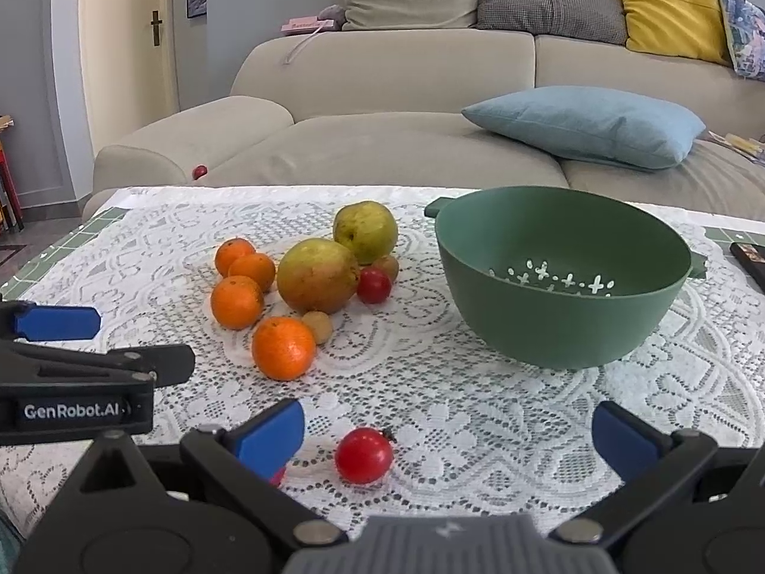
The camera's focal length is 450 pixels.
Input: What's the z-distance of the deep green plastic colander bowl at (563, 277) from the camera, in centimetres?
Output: 42.6 centimetres
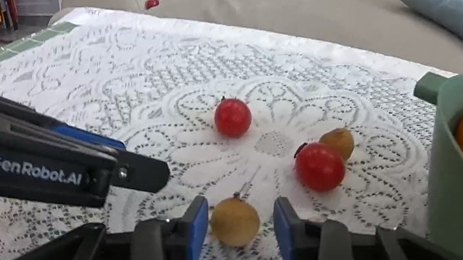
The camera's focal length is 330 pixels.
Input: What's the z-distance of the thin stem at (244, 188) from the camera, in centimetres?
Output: 21.4 centimetres
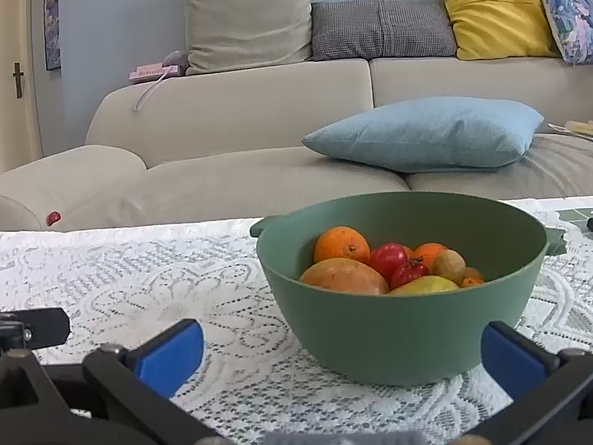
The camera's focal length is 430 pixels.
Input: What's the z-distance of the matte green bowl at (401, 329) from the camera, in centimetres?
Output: 21.4 centimetres
